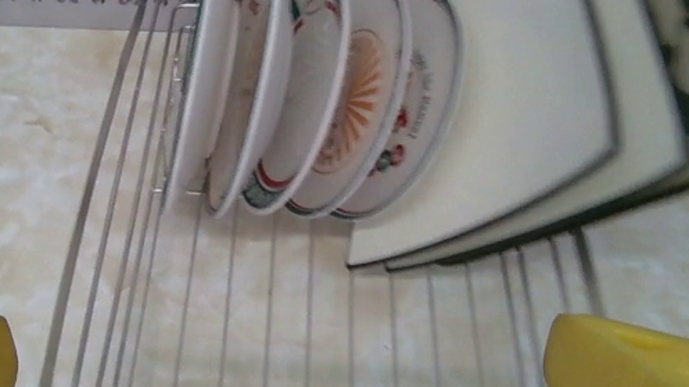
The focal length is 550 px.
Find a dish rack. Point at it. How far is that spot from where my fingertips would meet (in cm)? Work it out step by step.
Where the fingertips would meet: at (281, 342), depth: about 9.3 cm
Dish rack: at (226, 339), depth: about 40.6 cm
Forward = object depth - fingertip depth = 40.6 - 9.3 = 31.3 cm
Right of the fingertips: about -3.9 cm
Down from the fingertips: about 11.6 cm
Total distance = sqrt(forward^2 + right^2 + down^2) = sqrt(31.3^2 + (-3.9)^2 + 11.6^2) = 33.6 cm
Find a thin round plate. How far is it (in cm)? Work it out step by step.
Position in the image: (423, 119)
Edges: (378, 211), (446, 1)
Apparent span = sqrt((446 - 378)^2 + (211 - 1)^2) = 221 px
True span: about 14.5 cm
Distance from the camera = focal length * true span / apparent span = 550 * 14.5 / 221 = 36.1 cm
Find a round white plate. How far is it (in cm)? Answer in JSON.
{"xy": [322, 29], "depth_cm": 39.3}
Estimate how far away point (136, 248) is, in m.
0.438
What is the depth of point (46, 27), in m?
0.548
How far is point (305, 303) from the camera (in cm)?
42.0
